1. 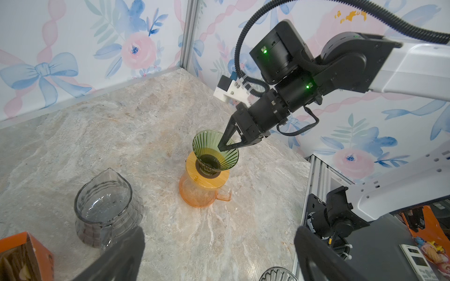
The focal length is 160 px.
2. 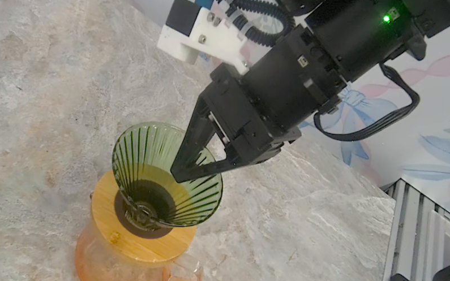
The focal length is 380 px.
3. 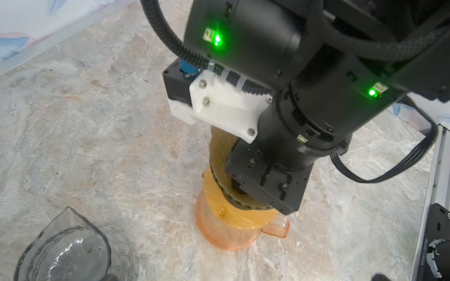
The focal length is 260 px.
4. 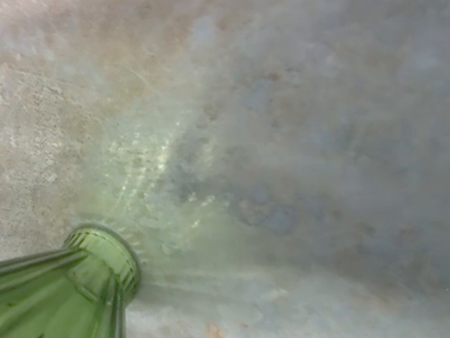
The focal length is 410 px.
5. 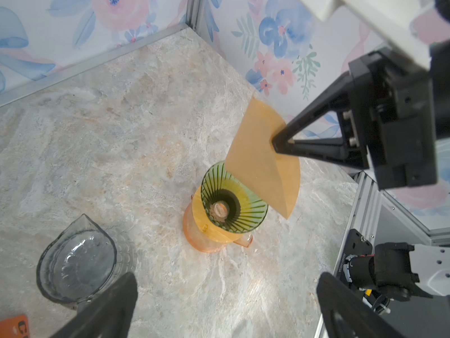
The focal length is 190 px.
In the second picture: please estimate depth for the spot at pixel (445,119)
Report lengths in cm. Approximately 65.6 centimeters.
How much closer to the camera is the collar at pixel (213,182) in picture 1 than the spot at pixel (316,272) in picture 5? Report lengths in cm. 8.3 centimeters.
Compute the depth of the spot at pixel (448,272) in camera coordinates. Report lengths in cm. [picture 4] Approximately 11.8 centimeters.
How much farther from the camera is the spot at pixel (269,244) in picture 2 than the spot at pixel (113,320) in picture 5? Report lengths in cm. 43.8 centimeters.
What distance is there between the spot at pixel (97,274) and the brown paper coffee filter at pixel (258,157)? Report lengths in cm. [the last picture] Approximately 30.3 centimeters.
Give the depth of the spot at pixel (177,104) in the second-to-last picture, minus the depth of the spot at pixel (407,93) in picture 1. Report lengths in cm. -10.2 centimeters.
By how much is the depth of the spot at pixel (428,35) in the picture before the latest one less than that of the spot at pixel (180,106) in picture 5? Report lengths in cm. 38.0 centimeters.
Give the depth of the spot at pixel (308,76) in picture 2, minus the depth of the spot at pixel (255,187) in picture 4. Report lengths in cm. 16.1 centimeters.
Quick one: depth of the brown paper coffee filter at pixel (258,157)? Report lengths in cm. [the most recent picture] Approximately 19.9 centimeters.
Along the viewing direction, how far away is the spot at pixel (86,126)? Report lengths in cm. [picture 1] Approximately 41.7 centimeters.
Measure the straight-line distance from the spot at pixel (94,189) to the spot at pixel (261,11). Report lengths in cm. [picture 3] Approximately 35.2 centimeters.
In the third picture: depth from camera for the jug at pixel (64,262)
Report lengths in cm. Approximately 33.6 centimeters.
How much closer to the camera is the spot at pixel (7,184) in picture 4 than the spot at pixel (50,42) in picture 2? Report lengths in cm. 43.0 centimeters.
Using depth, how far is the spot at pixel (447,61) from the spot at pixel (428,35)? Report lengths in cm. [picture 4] Approximately 0.6 centimeters.
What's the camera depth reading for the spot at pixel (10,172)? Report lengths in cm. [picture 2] Approximately 41.2 centimeters.
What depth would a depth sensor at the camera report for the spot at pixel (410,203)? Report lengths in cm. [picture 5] Approximately 57.9 centimeters.
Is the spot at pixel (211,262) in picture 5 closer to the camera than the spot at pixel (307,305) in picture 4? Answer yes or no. No.
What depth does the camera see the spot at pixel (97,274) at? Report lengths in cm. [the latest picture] Approximately 29.8 centimeters.
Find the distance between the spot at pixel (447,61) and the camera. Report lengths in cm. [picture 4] Approximately 9.9 centimeters.
